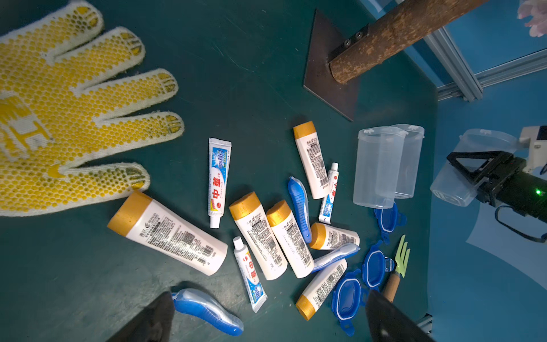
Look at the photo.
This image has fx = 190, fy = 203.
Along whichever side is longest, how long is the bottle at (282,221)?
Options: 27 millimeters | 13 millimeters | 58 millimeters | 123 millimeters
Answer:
123 millimeters
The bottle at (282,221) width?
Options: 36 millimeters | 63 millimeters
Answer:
36 millimeters
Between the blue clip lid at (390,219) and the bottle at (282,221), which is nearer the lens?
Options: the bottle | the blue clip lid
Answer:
the bottle
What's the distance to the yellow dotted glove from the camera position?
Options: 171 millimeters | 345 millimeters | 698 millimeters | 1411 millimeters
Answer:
171 millimeters
